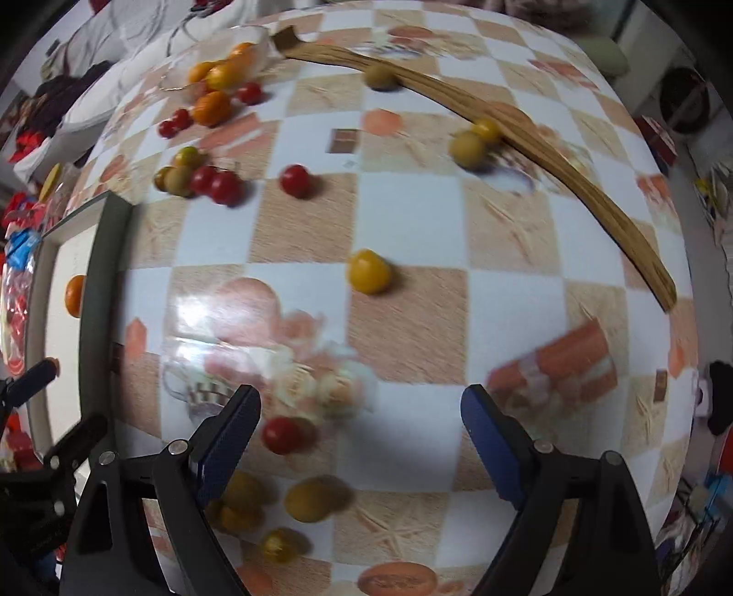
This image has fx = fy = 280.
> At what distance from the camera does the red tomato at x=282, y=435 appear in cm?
13.0
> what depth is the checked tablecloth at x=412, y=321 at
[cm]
14.9
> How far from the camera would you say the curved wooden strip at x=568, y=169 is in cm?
14.3
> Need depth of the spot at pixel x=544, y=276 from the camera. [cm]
14.4
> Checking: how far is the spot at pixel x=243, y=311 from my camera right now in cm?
16.0
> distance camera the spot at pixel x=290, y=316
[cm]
15.6
